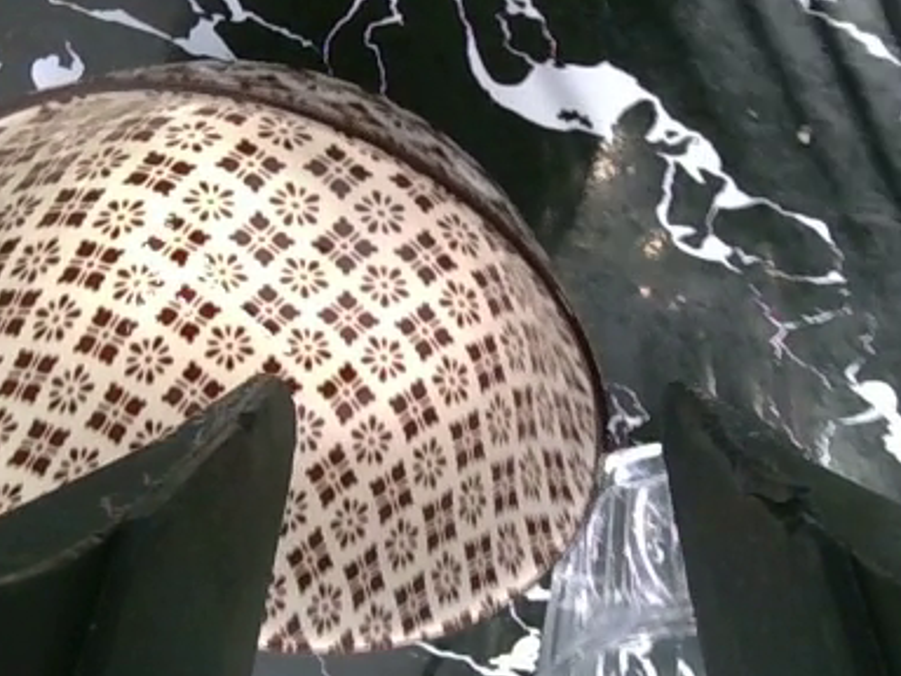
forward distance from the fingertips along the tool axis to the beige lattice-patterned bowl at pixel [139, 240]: 3.8 centimeters
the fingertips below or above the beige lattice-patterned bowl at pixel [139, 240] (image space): Below
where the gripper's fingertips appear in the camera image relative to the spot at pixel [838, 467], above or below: Above
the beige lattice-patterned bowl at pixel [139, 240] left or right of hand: Left
